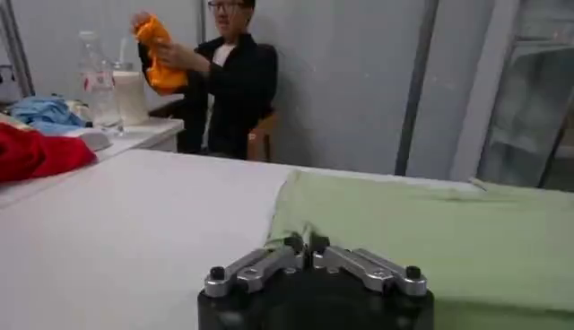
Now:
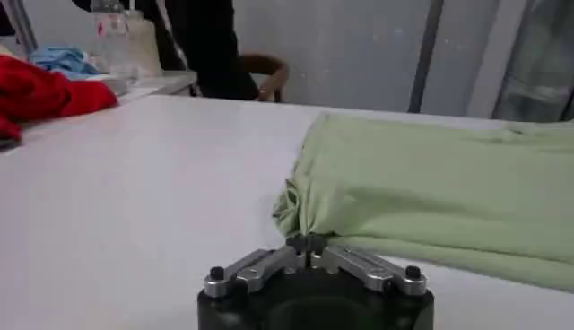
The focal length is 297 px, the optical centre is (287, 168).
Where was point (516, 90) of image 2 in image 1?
[500, 139]
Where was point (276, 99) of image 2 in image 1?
[264, 147]
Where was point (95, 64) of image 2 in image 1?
[80, 114]
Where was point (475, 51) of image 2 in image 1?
[460, 98]
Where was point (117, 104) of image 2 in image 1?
[96, 161]
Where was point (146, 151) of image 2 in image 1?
[114, 225]
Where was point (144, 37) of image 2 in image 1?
[132, 87]
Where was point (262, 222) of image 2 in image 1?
out of view
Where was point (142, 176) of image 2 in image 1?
[103, 259]
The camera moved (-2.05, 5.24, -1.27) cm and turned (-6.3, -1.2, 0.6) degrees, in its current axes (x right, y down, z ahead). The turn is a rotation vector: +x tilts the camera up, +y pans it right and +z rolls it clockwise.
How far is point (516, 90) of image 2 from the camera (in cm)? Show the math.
In image 1: (500, 139)
Lens distortion: small
Without the rotation = (500, 139) rotated by (6.3, 1.2, -0.6) degrees = (513, 102)
Disparity in y = 102 − 90 = 12 px
Pixels from centre = 102 − 168 = -66 px
Depth = (focal length × move down − pixels from centre × move ahead) ÷ disparity = (297 × 5.24 − (-66) × (-1.27)) ÷ 12 = (1556.28 − 83.82) ÷ 12 = 1472.46 ÷ 12 = 122.7 cm
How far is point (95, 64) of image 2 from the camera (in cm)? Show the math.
In image 1: (80, 114)
Lens distortion: small
Without the rotation = (80, 114) rotated by (6.3, 1.2, -0.6) degrees = (83, 83)
Disparity in y = 83 − 64 = 19 px
Pixels from centre = 83 − 168 = -85 px
Depth = (focal length × move down − pixels from centre × move ahead) ÷ disparity = (297 × 5.24 − (-85) × (-1.27)) ÷ 19 = (1556.28 − 107.95) ÷ 19 = 1448.33 ÷ 19 = 76.2 cm
